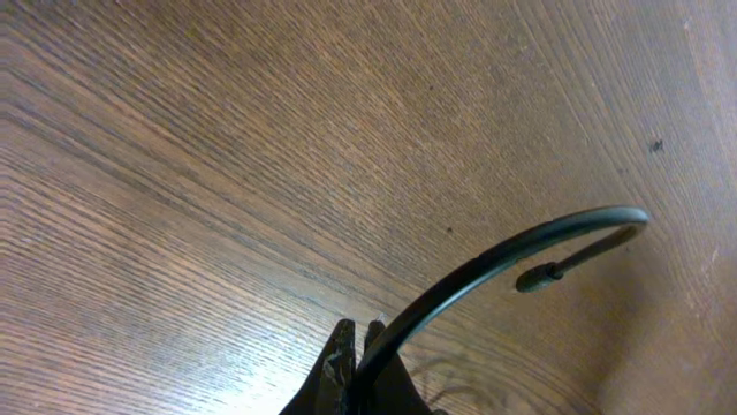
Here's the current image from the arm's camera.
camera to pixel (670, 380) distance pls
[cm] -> 39.2 cm
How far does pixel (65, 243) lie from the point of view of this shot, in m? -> 0.122 m
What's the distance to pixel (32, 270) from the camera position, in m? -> 0.119 m
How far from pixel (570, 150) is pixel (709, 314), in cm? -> 33.0 cm
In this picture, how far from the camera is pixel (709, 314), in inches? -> 15.6 in
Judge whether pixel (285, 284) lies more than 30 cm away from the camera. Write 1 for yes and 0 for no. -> 0
